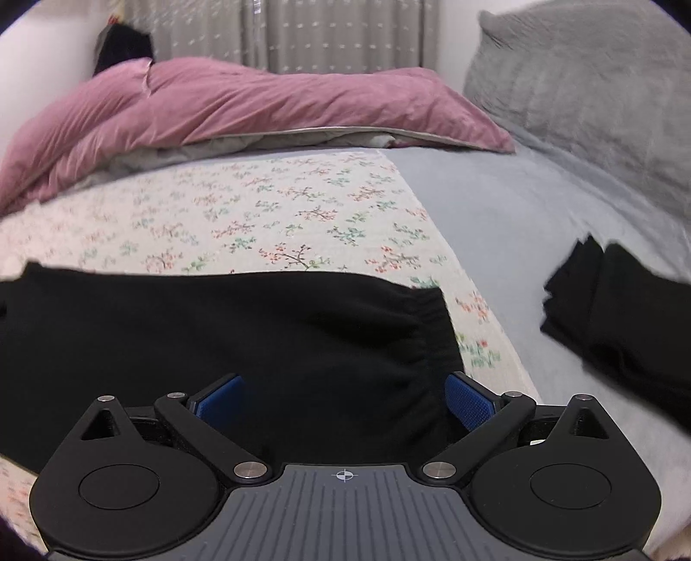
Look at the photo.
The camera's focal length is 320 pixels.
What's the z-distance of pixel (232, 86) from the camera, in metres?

About 0.682 m

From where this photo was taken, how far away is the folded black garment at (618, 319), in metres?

About 0.210 m

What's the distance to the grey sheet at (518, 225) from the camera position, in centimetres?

About 41.5 cm

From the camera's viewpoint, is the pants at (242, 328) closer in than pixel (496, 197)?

Yes

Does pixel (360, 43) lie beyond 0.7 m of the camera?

Yes

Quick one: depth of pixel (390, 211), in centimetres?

About 43.4 cm

